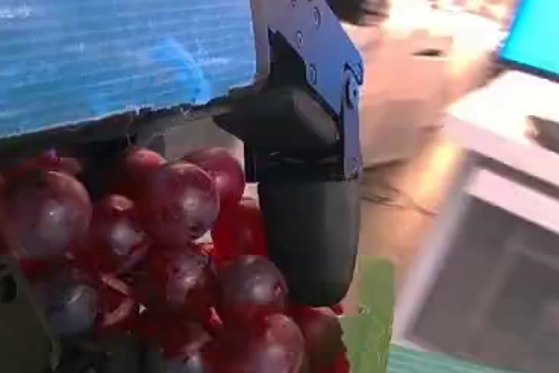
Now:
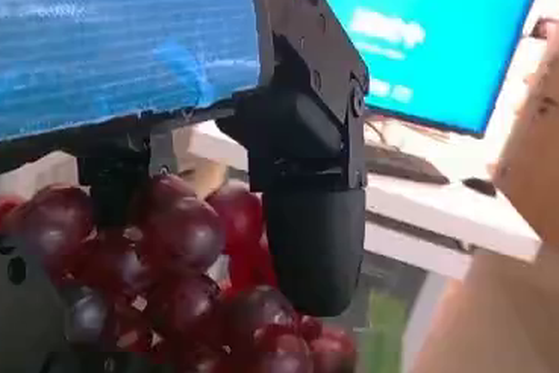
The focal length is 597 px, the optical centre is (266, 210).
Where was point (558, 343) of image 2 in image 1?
out of view
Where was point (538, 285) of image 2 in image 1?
out of view
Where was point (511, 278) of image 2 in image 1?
out of view
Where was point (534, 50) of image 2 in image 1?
out of view
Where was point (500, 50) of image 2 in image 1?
out of view
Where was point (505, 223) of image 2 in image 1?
out of view
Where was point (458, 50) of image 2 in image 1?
out of view
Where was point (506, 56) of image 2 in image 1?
out of view
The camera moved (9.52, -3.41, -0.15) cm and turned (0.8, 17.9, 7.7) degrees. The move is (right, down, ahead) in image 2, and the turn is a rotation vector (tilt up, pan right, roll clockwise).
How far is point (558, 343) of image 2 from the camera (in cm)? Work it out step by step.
Match in image 1: out of view, so can't triangulate
Depth by eye: about 236.2 cm
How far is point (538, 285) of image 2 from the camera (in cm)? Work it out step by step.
Match in image 1: out of view, so can't triangulate
Depth by eye: about 292.9 cm
